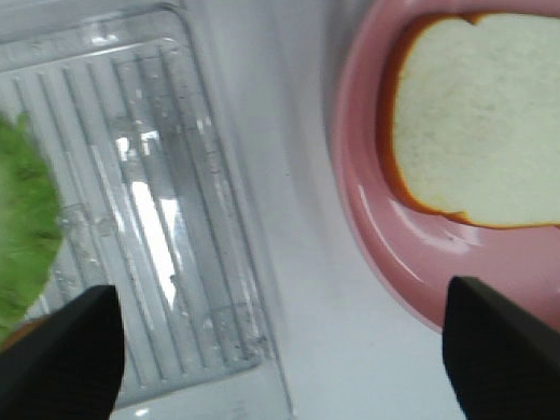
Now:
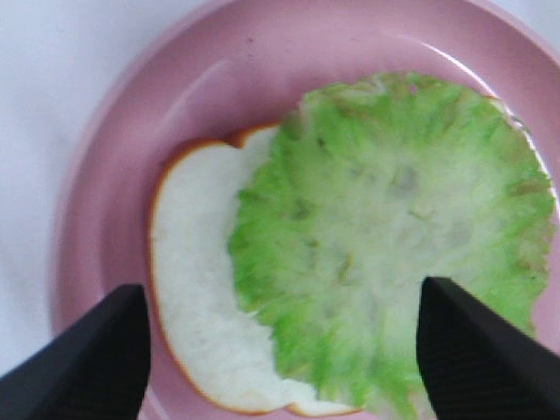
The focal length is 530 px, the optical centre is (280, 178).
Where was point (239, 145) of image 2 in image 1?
[473, 23]
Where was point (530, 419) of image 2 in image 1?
on the gripper
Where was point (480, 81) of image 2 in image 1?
out of view
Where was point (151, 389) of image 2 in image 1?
[362, 184]
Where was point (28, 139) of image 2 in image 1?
out of view
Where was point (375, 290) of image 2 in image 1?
[541, 146]
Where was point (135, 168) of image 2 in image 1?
[390, 26]
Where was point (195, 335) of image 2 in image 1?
[412, 149]
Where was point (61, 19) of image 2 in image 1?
out of view
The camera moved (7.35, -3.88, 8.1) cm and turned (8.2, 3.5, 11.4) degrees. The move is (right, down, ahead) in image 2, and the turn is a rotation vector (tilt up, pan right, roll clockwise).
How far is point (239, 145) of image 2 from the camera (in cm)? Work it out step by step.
In image 1: (473, 23)
Lens distortion: small
Without the rotation = (473, 23) rotated by (-8.2, -3.5, -11.4) degrees = (406, 74)
Shift in x = 406 − 239 = 167 px
Pixels from centre = 406 − 280 = 126 px
Depth = (focal length × move right − pixels from centre × move ahead) ÷ shift = (530 × 7.35 − 126 × 8.1) ÷ 167 = (3895.5 − 1020.6) ÷ 167 = 2874.9 ÷ 167 = 17.2 cm
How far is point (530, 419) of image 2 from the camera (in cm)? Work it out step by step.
In image 1: it moves with the camera, so can't triangulate
Estimated depth ≈ 7.3 cm
